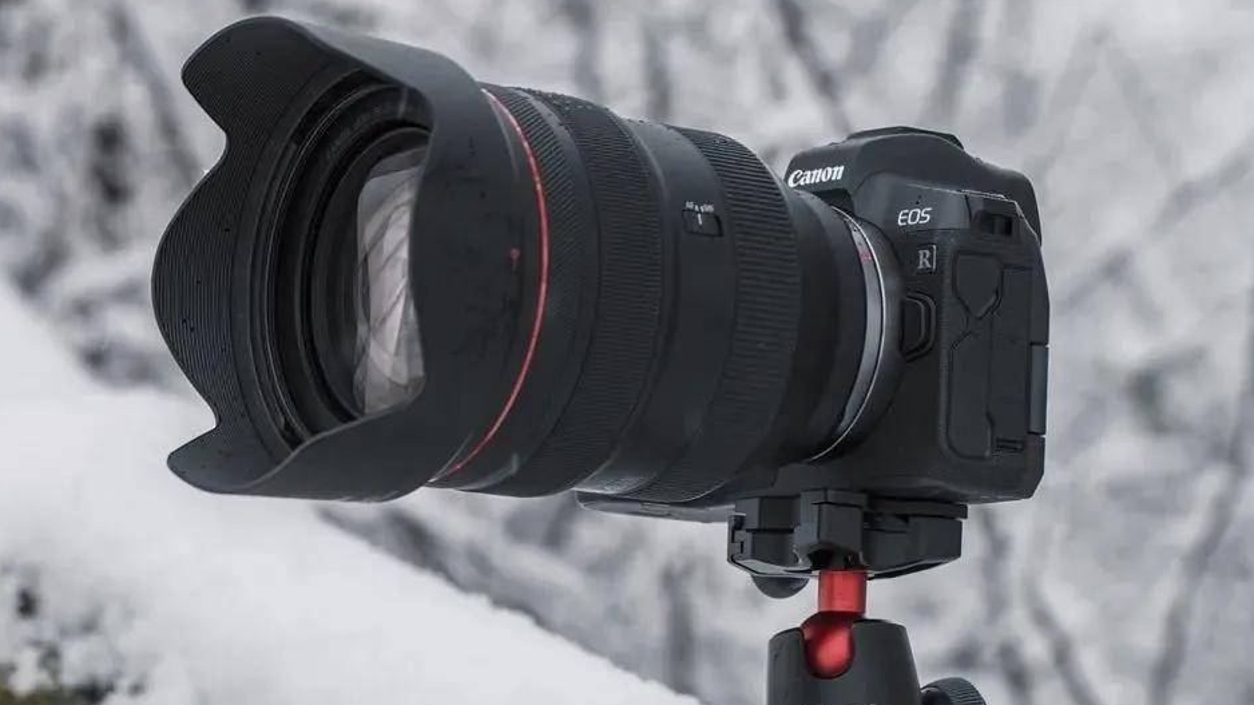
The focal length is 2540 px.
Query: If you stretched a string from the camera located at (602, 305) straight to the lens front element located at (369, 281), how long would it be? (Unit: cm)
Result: It comes to 6.1 cm.
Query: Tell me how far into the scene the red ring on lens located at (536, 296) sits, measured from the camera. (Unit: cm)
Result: 60.5 cm, roughly.
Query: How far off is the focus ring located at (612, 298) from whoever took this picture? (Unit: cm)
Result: It's about 63.3 cm away.
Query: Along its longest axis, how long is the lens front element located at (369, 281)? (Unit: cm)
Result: About 7.1 cm.
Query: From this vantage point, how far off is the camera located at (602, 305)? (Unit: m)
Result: Somewhere near 0.630 m.
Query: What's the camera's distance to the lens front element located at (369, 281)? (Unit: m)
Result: 0.641 m, roughly.
